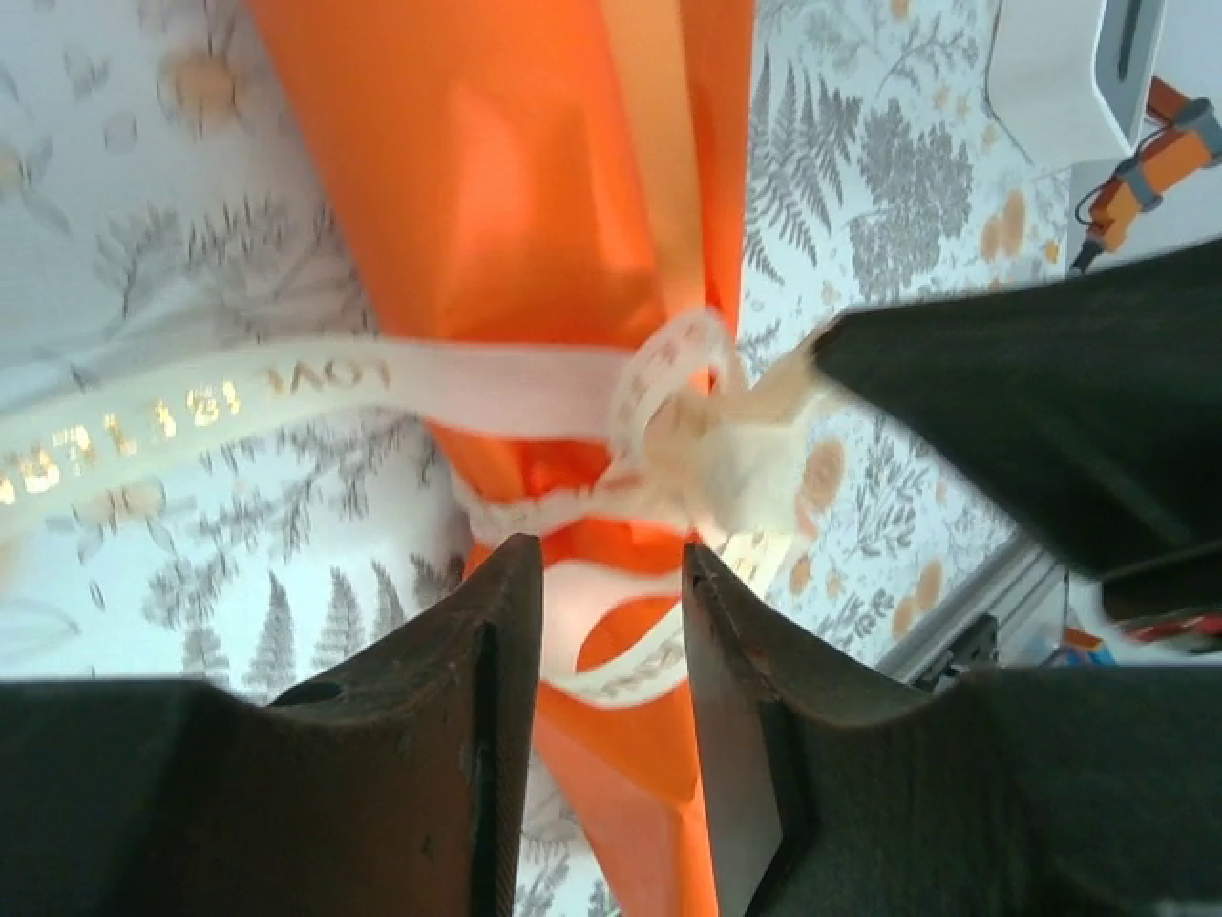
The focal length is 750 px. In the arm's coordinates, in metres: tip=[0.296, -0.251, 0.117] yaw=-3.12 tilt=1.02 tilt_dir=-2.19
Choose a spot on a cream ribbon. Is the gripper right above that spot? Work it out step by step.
Cream ribbon: at (707, 463)
Where the gripper would land: (372, 494)
Offset right in the picture ≈ 0.025 m
Offset up in the picture ≈ 0.016 m
Picture right, in the arm's axes = (cos(yaw), sin(yaw)) = (cos(-3.12), sin(-3.12)) = (-1.000, -0.022)
Picture up, in the arm's axes = (-sin(yaw), cos(yaw)) = (0.022, -1.000)
Move = offset right * picture right + offset up * picture up = 0.025 * (-1.000, -0.022) + 0.016 * (0.022, -1.000) = (-0.025, -0.017) m
Target = tip + move = (0.296, -0.251) + (-0.025, -0.017) = (0.271, -0.268) m
Distance to move = sqrt((-0.025)^2 + (-0.017)^2) = 0.030 m
Lined up (within 0.02 m)? 0.030 >= 0.02, so no
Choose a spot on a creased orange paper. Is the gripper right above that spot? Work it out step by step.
Creased orange paper: at (531, 161)
Where the gripper would land: (372, 494)
Offset right in the picture ≈ 0.005 m
Offset up in the picture ≈ 0.082 m
Picture right, in the arm's axes = (cos(yaw), sin(yaw)) = (cos(-3.12), sin(-3.12)) = (-1.000, -0.022)
Picture up, in the arm's axes = (-sin(yaw), cos(yaw)) = (0.022, -1.000)
Move = offset right * picture right + offset up * picture up = 0.005 * (-1.000, -0.022) + 0.082 * (0.022, -1.000) = (-0.003, -0.082) m
Target = tip + move = (0.296, -0.251) + (-0.003, -0.082) = (0.293, -0.333) m
Distance to move = sqrt((-0.003)^2 + (-0.082)^2) = 0.082 m
Lined up (within 0.02 m)? 0.082 >= 0.02, so no
